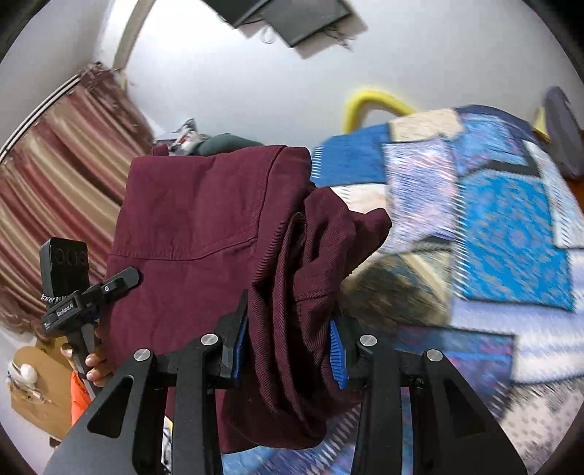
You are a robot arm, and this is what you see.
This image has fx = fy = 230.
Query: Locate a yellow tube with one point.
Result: (372, 100)
